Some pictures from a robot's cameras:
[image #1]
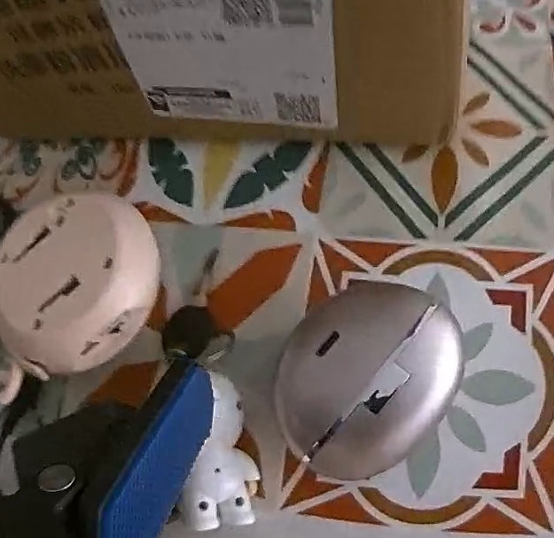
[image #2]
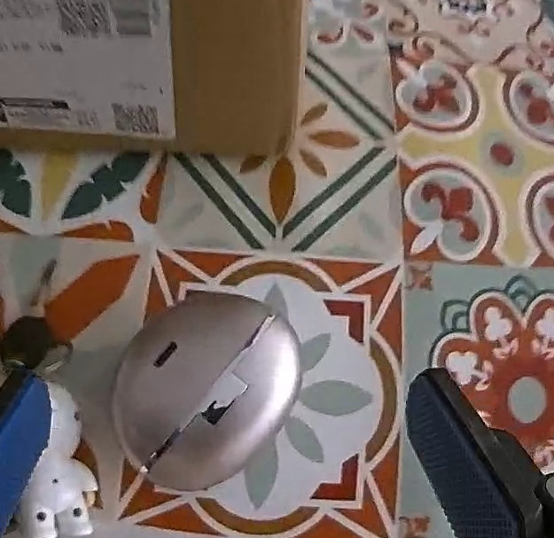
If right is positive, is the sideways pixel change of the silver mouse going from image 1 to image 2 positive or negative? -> negative
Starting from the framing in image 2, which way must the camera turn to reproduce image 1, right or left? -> left
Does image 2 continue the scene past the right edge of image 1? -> yes
